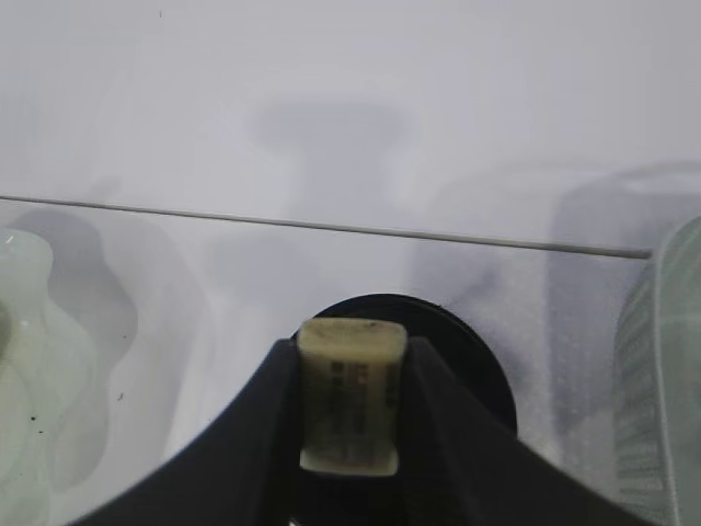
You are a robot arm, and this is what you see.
Question: Work out how far the eraser is from the camera's viewpoint. Round it.
Answer: Around 0.11 metres.

Question: Would you mind estimating how wide the eraser is? Round it.
Answer: 0.02 metres, roughly.

Question: What's the span of the eraser along its longest direction? Round it.
Answer: Roughly 0.03 metres.

